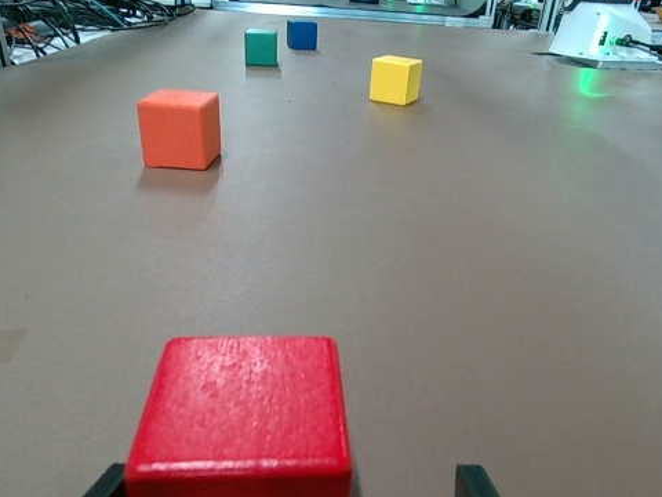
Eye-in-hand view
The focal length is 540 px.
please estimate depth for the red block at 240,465 About 0.115 metres.
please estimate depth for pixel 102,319 About 0.237 metres.
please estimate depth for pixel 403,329 About 0.243 metres.
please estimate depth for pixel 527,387 About 0.211 metres.
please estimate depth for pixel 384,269 About 0.292 metres.
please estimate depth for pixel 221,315 About 0.244 metres.
